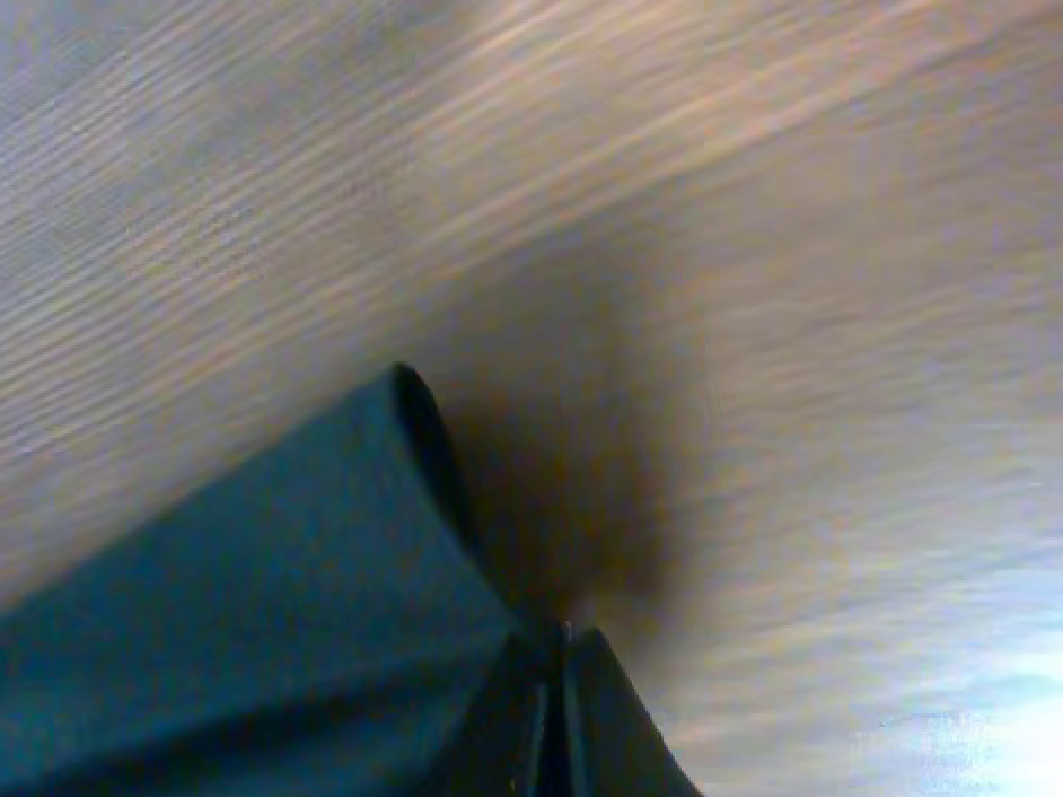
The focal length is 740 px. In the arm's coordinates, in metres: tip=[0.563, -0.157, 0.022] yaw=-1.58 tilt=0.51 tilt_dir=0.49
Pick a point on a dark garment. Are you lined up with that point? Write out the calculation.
Dark garment: pixel (280, 655)
Where the gripper would land: (596, 605)
Error right in the picture: about -0.061 m
Error up in the picture: about -0.015 m
Picture right, in the arm's axes = (cos(yaw), sin(yaw)) = (cos(-1.58), sin(-1.58)) = (-0.009, -1.000)
Picture up, in the arm's axes = (-sin(yaw), cos(yaw)) = (1.000, -0.009)
Move = error right * picture right + error up * picture up = -0.061 * (-0.009, -1.000) + (-0.015) * (1.000, -0.009) = (-0.014, 0.061) m
Goal = tip + move = (0.563, -0.157) + (-0.014, 0.061) = (0.549, -0.096) m
Length of the move = sqrt((-0.014)^2 + 0.061^2) = 0.063 m
Lined up (within 0.02 m)? 0.063 >= 0.02, so no
